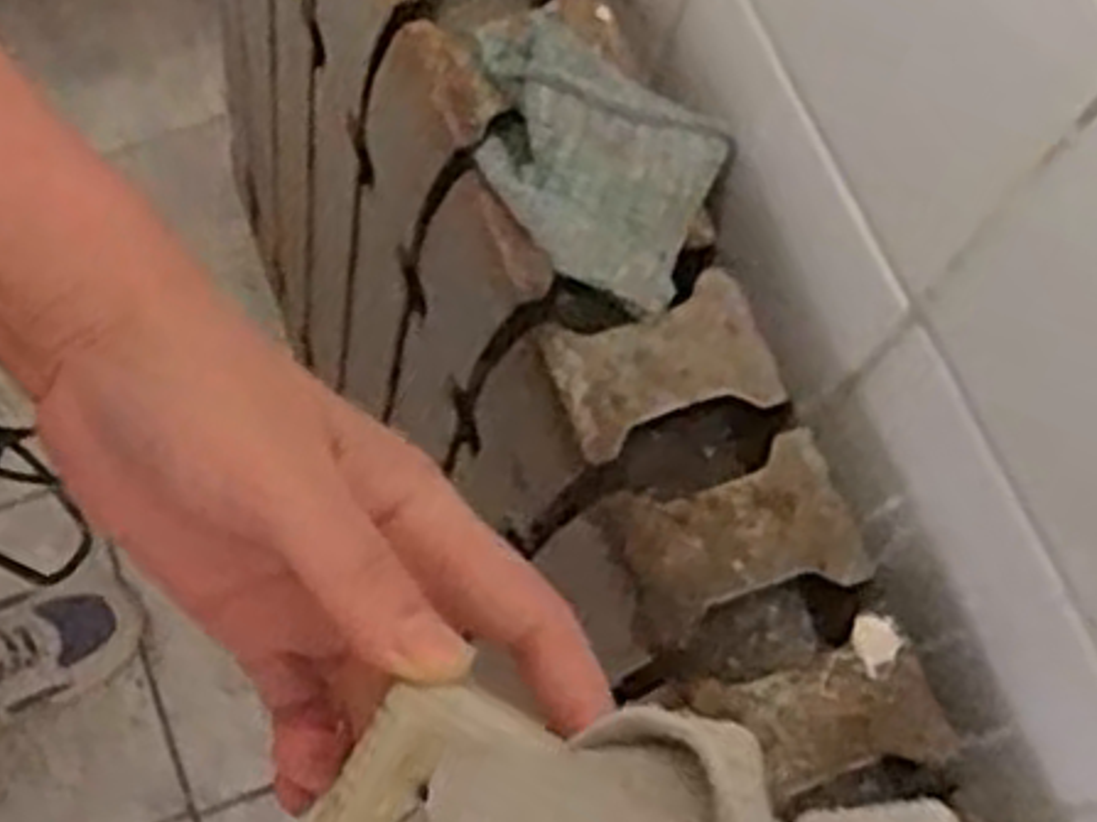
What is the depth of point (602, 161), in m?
0.54
